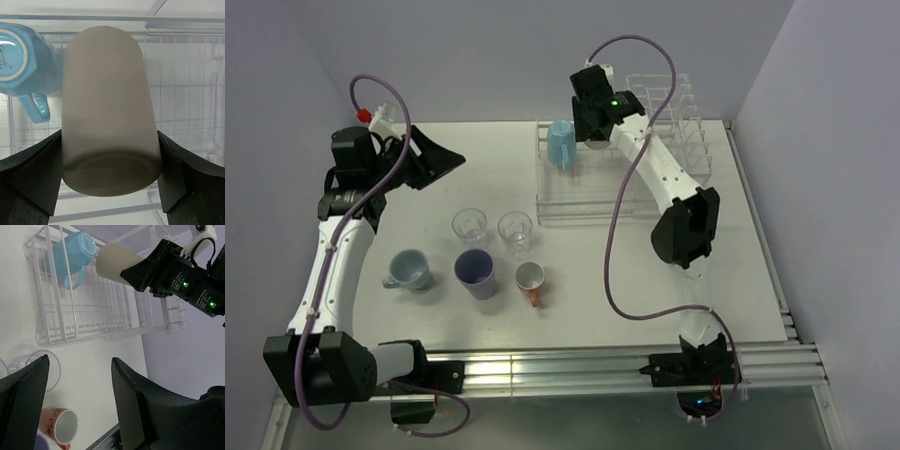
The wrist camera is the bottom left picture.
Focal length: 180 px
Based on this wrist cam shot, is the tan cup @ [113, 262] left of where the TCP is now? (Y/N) N
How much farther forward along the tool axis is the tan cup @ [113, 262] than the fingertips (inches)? 12.8
